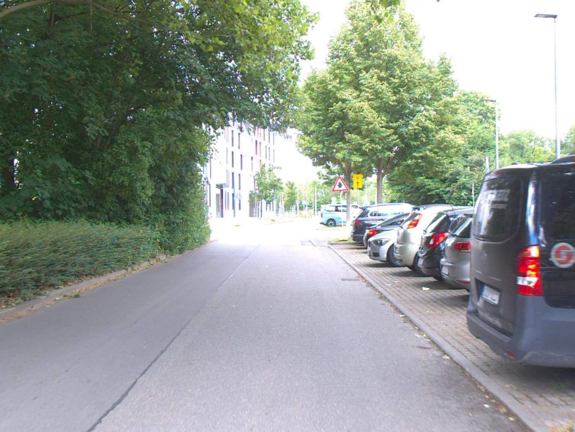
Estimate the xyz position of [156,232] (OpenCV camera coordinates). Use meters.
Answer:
(-3.64, 0.43, 18.65)

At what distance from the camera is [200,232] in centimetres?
2688

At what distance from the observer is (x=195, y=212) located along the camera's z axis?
23.2 m

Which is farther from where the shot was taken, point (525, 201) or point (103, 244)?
point (103, 244)

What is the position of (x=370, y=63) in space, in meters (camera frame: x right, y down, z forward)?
(3.77, -6.56, 30.22)

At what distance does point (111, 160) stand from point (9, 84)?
297cm

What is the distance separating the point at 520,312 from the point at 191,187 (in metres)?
18.5

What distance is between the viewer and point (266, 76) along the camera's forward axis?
18.2m

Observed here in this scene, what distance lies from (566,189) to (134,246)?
13405mm

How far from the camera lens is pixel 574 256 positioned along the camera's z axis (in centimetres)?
512

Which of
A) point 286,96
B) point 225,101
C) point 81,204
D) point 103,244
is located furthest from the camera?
point 286,96

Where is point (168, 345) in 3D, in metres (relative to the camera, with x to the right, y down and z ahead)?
(-1.35, 1.40, 7.63)

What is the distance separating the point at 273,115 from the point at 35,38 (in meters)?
6.97

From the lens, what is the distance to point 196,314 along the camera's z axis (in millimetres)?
9816

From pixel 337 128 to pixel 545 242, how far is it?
25.5 m

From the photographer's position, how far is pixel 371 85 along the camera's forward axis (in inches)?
1123

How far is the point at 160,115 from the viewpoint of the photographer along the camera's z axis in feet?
56.0

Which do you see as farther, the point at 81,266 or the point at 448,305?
the point at 81,266

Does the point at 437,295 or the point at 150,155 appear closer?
the point at 437,295

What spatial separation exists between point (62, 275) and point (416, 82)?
67.1ft

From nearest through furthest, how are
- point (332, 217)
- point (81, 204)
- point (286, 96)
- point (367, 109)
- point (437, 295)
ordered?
point (437, 295) < point (81, 204) < point (286, 96) < point (367, 109) < point (332, 217)

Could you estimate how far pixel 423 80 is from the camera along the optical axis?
97.6 ft

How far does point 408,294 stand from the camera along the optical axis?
11.9 meters
